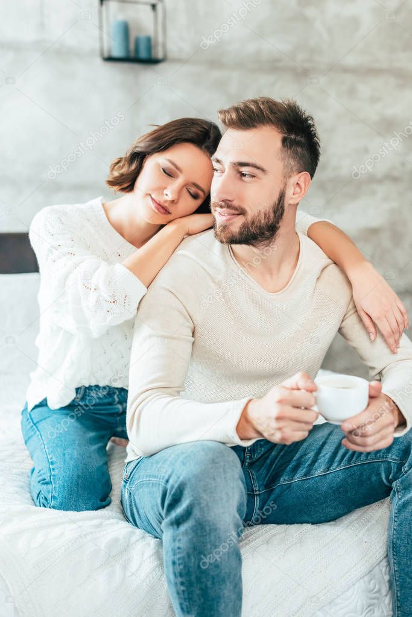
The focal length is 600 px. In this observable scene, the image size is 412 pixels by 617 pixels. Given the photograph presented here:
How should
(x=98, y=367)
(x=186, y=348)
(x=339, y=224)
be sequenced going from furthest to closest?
(x=339, y=224)
(x=98, y=367)
(x=186, y=348)

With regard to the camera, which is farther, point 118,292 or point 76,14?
point 76,14

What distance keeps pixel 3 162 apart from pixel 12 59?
1.30ft

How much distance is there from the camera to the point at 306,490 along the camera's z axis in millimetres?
1247

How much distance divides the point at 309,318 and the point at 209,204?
426 mm

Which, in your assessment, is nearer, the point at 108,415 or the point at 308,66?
the point at 108,415

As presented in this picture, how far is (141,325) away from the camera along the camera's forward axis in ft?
4.30

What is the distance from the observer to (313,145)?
1.54 m

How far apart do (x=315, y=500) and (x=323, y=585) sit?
16 centimetres

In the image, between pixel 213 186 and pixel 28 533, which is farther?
pixel 213 186

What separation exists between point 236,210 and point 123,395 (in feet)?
1.87

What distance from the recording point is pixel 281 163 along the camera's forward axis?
4.81 feet

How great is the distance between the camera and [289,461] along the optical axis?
1.28 meters

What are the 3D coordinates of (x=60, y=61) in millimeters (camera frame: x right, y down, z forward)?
(-583, -988, 2412)

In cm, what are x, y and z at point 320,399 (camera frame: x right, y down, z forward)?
(20, 16, 104)

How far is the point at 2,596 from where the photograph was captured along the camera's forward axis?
1056 mm

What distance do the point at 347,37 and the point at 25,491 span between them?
248 centimetres

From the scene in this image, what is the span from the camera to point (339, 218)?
2.99 metres

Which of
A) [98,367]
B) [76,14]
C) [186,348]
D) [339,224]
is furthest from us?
[339,224]

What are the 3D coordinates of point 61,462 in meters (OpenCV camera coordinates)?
(-0.34, 0.36, 1.41)

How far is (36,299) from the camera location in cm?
210

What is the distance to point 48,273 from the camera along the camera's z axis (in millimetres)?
1496

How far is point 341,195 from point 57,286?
1908 millimetres
